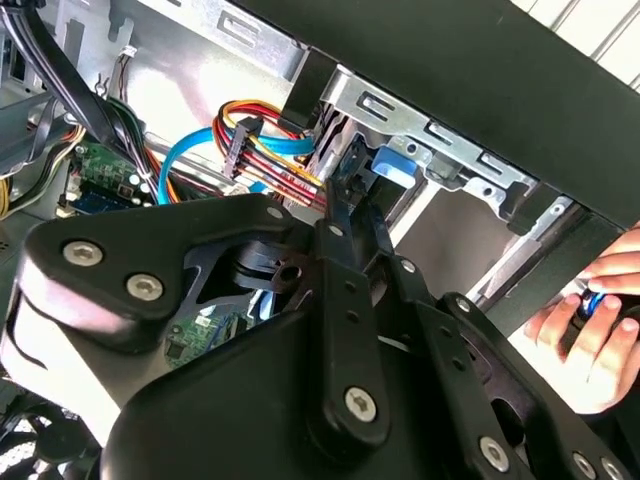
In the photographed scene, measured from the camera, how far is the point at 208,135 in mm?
171

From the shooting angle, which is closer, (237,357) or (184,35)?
(237,357)

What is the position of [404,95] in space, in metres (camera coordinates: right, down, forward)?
(0.026, -0.043, 0.120)

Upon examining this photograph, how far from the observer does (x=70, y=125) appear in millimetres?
261

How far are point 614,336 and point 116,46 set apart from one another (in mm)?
428

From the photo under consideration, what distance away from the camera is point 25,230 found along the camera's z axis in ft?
1.048

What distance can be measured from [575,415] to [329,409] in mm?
65

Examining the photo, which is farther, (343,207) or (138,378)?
(343,207)

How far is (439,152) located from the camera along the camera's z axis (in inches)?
5.82

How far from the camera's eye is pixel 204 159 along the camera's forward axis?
1.018 feet

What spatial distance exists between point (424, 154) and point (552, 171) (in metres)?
0.043

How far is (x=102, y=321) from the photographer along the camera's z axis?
0.214 feet

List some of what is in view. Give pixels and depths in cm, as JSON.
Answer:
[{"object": "blue rail", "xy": [392, 165], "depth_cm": 14.3}]

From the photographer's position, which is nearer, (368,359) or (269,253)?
(368,359)

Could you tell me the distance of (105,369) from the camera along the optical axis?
0.212ft

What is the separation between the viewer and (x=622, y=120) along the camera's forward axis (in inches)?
4.86

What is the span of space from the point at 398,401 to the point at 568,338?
369 millimetres

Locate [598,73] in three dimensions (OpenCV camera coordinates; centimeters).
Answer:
(8.3, -4.9, 11.6)
